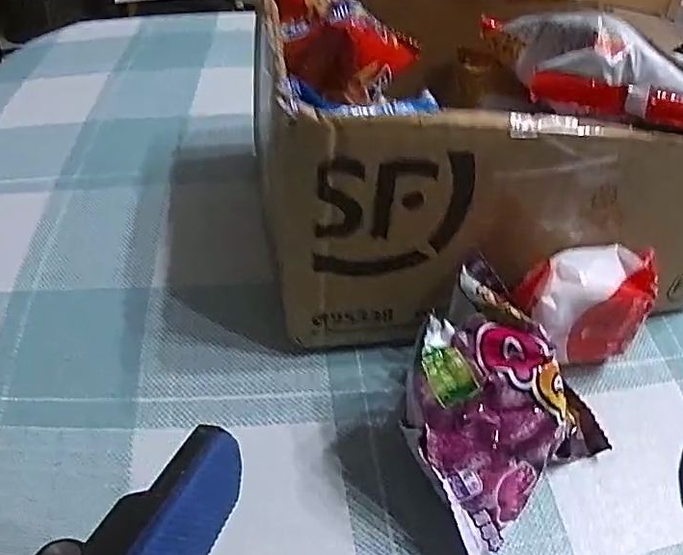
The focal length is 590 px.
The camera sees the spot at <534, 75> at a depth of 305 mm.
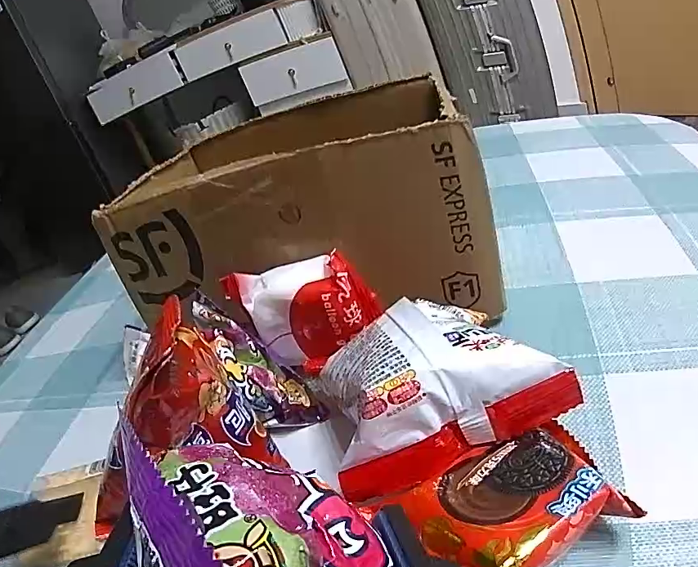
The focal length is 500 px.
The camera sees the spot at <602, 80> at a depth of 2013 mm.
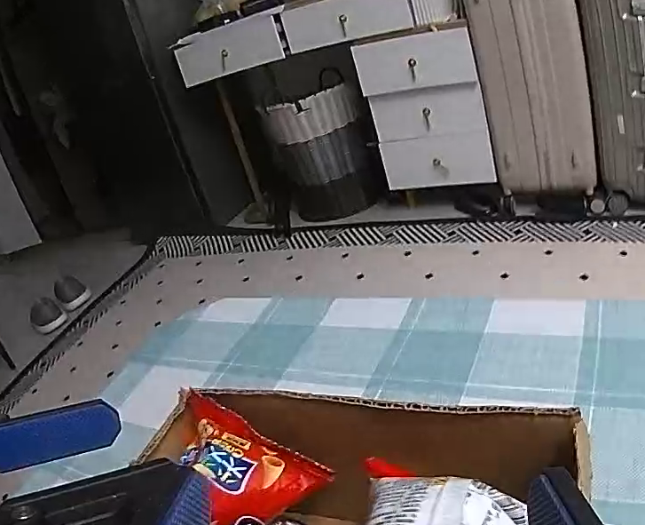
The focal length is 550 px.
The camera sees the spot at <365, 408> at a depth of 242 mm.
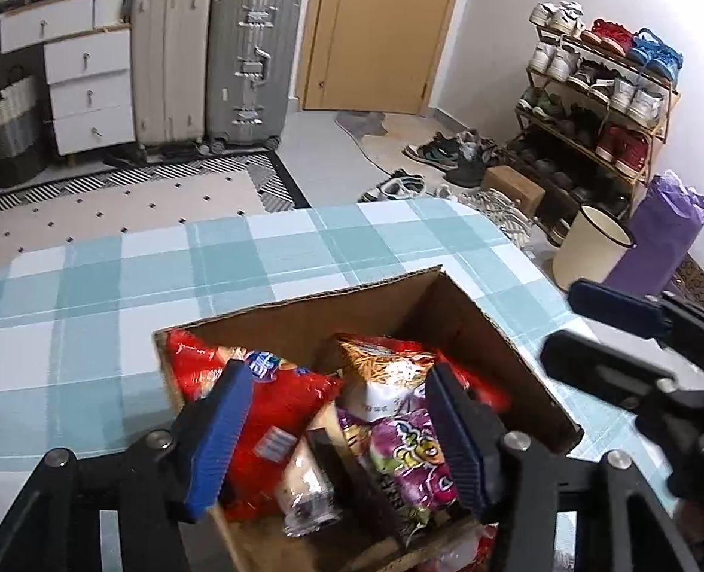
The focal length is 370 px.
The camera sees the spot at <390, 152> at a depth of 1980 mm.
